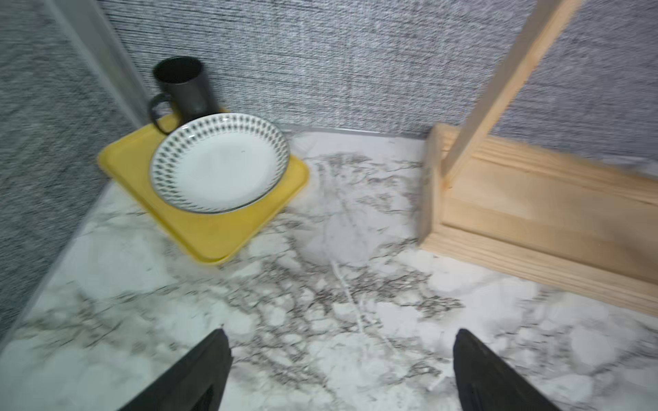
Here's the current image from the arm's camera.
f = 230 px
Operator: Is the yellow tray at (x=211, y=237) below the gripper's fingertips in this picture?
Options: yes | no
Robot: no
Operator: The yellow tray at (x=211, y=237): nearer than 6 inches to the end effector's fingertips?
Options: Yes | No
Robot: No
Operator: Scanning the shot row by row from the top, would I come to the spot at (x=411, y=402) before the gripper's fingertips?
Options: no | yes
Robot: no
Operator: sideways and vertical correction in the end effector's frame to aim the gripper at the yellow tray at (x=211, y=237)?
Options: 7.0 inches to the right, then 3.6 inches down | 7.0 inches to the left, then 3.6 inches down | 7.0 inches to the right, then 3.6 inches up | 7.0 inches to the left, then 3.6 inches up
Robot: 7.0 inches to the left, then 3.6 inches down
